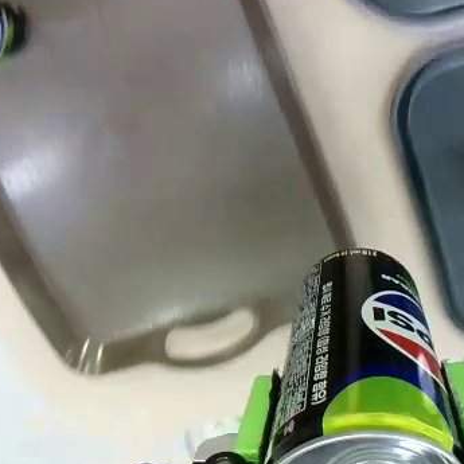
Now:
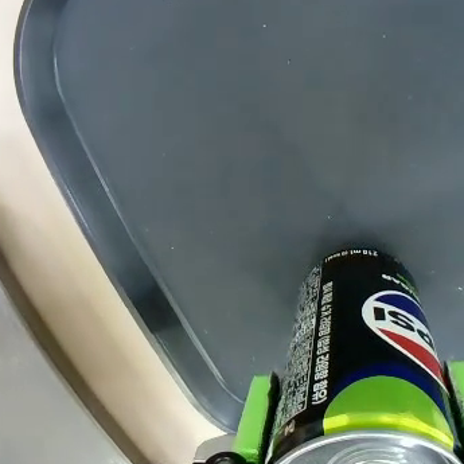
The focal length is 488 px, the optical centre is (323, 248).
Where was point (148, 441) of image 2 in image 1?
[276, 37]
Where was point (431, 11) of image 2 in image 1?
out of view
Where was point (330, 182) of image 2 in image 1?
out of view
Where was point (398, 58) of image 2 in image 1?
out of view
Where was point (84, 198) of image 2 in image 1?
out of view
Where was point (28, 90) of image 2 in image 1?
out of view
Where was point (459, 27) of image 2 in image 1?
out of view
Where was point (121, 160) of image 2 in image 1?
out of view
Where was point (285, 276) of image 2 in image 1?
out of view
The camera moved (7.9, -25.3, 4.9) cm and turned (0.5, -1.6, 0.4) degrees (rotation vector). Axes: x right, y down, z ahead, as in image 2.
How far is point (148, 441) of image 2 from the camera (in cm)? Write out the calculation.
In image 1: (276, 37)
Lens distortion: too large to triangulate
Estimated depth ≈ 26.0 cm
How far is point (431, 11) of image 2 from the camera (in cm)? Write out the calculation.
In image 1: out of view, so can't triangulate
Estimated depth ≈ 16.3 cm
